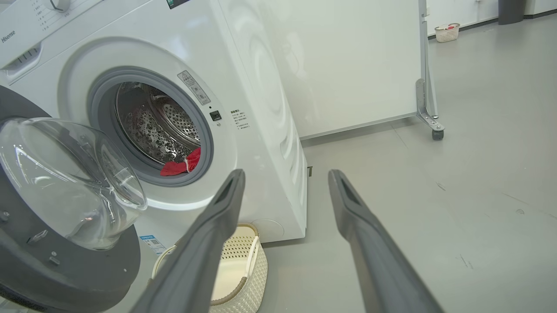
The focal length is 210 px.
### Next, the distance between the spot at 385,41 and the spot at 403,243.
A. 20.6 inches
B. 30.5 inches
B.

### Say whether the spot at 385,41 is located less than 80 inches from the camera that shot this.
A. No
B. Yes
B.

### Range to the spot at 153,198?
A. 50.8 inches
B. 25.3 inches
B.

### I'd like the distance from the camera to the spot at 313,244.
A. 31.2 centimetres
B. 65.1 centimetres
B.

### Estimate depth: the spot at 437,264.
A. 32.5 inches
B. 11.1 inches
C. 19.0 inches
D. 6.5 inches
C.

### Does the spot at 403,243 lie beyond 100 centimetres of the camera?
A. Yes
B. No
B.

